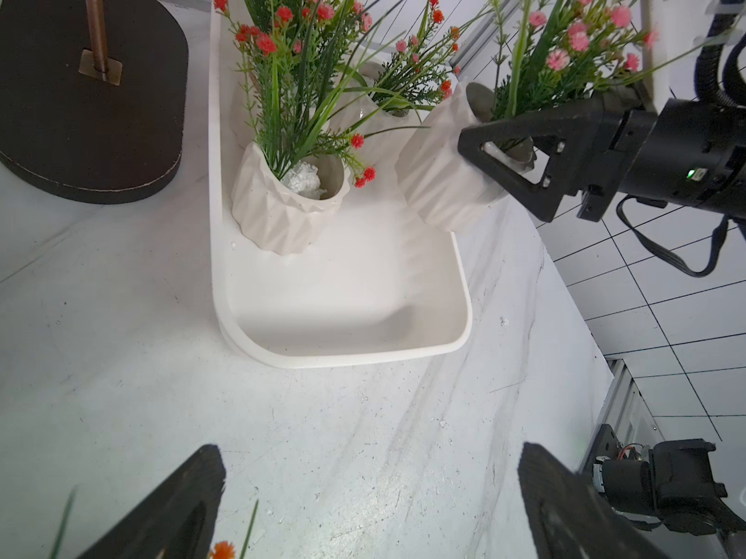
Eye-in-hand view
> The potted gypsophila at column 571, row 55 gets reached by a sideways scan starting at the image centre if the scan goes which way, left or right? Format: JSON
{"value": "right"}
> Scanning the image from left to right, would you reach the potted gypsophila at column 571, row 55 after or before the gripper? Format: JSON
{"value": "after"}
